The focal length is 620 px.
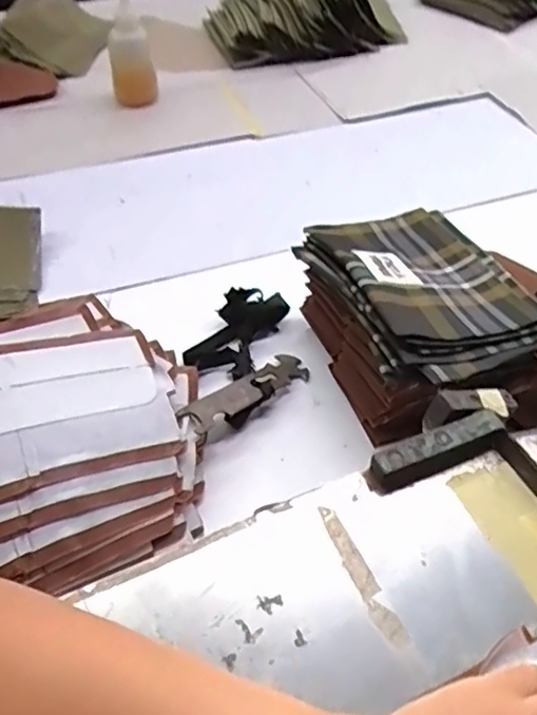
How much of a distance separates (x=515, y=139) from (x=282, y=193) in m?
0.338

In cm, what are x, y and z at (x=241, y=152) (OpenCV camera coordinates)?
(-3.5, -26.1, 79.0)

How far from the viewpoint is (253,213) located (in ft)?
2.589

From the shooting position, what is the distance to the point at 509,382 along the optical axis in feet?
1.748

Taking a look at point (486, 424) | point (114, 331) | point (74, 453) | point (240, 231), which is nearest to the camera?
point (486, 424)

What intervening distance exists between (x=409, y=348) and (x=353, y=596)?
7.10 inches

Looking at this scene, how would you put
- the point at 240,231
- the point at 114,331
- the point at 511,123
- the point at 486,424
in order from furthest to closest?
the point at 511,123 → the point at 240,231 → the point at 114,331 → the point at 486,424

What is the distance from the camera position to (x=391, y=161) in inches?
33.04

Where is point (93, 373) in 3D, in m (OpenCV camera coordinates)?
(-0.141, 0.013, 0.495)

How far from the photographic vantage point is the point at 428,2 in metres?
1.074

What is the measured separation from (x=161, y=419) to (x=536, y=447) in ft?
0.887

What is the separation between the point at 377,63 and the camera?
988 mm

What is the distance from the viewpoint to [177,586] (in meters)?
0.307

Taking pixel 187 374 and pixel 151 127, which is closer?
pixel 187 374

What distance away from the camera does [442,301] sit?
47.5 centimetres

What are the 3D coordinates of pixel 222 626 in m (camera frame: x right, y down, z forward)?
(-0.022, 0.129, 0.294)

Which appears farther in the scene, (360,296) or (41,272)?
(41,272)

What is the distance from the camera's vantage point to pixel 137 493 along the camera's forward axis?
1.460 feet

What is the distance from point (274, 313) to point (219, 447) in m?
0.159

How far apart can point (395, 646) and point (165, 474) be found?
0.736 ft

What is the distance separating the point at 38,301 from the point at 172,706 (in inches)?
19.81

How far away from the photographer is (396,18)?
1.045 m

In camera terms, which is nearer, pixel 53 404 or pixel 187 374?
pixel 53 404
